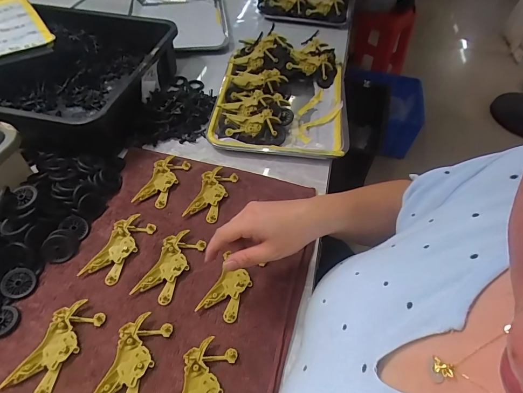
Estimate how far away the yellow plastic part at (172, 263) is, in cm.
42.5
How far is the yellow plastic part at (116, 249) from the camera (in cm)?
43.9
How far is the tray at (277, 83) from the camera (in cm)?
65.0
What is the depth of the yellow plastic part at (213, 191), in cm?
50.4
